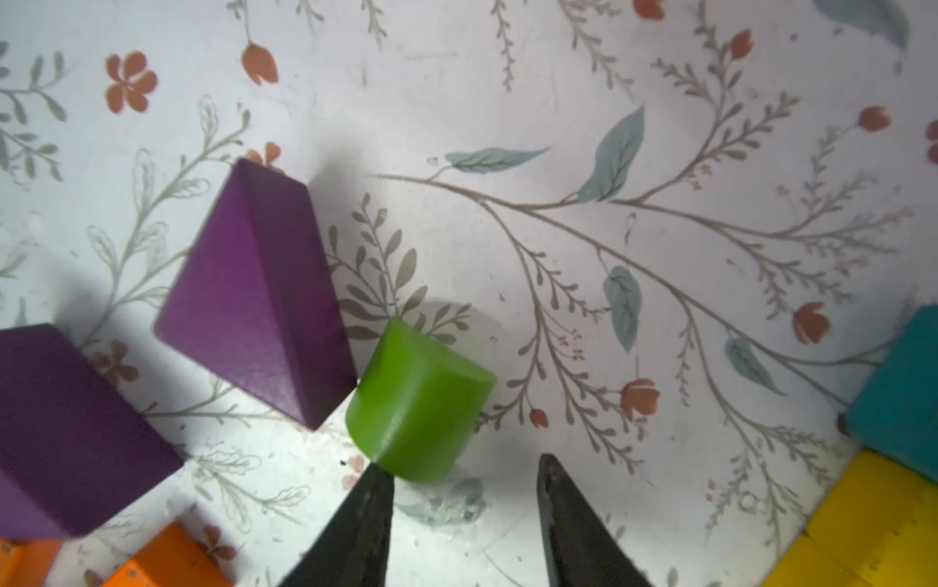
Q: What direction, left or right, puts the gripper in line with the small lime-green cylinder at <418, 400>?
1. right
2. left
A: 2.
